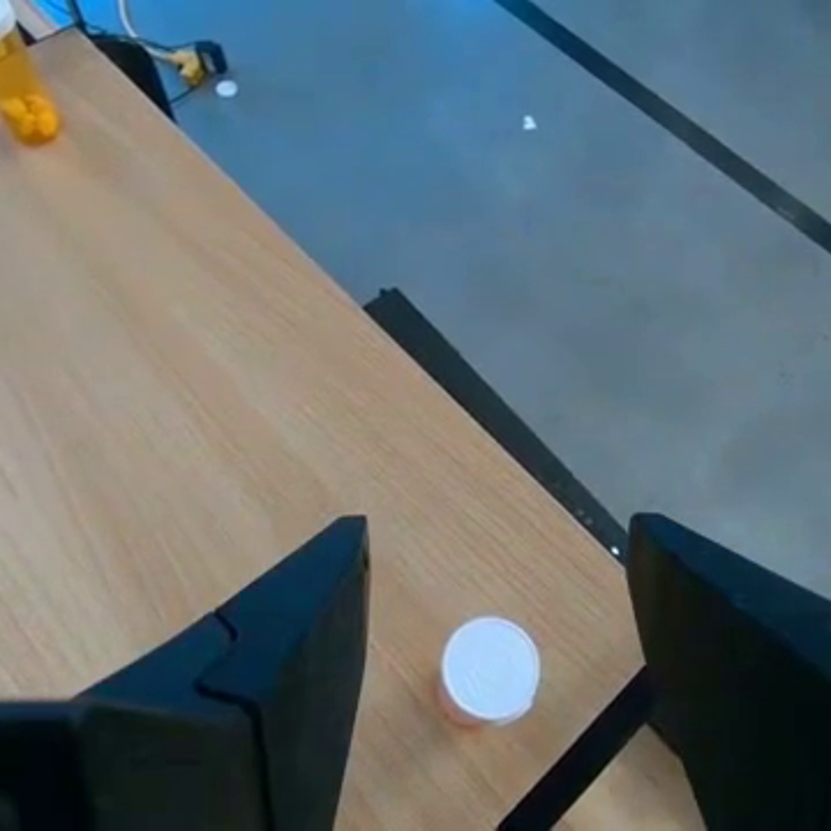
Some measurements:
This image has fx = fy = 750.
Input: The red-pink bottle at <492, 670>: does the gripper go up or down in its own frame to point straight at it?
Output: down
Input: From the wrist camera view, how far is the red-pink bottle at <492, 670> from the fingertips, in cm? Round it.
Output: 10 centimeters
